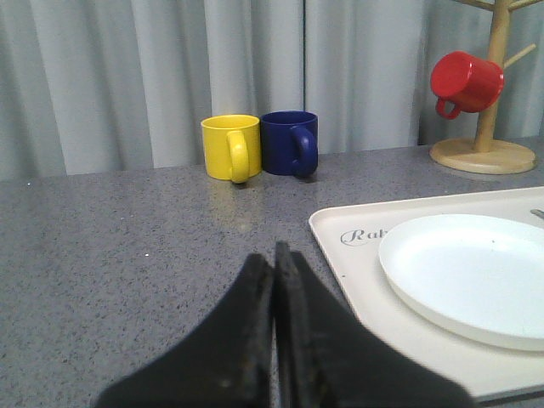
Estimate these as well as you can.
How far is it from pixel (192,309) over to pixel (134,61), in centimeters? Round it. about 45 cm
What depth would a depth sensor at the camera report for pixel (134,61), in centimeters? Round it. about 66 cm
How far away from the viewer does pixel (192,309) sit, in centimeters? Round it. about 35 cm
